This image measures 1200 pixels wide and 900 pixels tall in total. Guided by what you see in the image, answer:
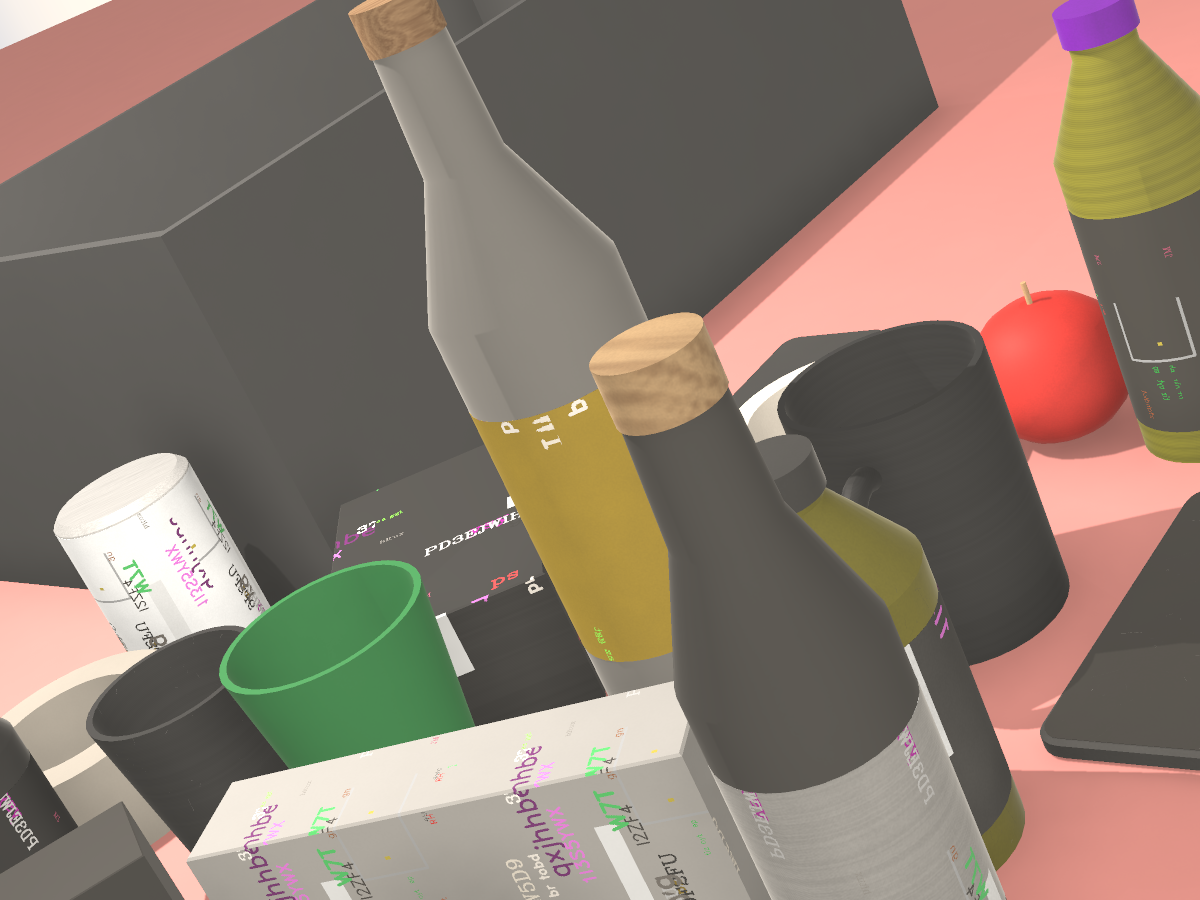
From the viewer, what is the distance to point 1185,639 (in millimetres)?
638

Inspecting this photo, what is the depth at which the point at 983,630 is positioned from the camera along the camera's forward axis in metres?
0.68

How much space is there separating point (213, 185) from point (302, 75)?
0.394 feet

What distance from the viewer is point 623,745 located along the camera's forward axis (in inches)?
21.78

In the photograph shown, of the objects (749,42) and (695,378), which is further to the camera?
(749,42)

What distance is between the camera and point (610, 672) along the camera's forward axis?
0.72 meters

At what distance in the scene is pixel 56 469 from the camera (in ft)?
3.52

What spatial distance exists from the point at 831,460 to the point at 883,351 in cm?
7.4

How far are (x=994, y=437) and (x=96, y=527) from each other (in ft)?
1.48

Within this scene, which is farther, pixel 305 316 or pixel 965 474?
pixel 305 316

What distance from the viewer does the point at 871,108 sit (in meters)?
1.24

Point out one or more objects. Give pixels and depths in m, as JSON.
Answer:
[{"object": "bottle", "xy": [530, 344], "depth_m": 0.654}, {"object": "can", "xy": [157, 554], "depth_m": 0.902}]

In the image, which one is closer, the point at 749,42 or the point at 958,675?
the point at 958,675

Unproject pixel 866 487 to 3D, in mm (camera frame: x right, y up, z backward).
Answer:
(93, -13, -648)

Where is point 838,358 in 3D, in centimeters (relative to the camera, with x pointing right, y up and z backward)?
(9.3, 3.6, -71.9)

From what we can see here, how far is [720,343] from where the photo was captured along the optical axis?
42.31 inches

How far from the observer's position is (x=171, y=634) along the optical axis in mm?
917

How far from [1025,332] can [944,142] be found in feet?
1.56
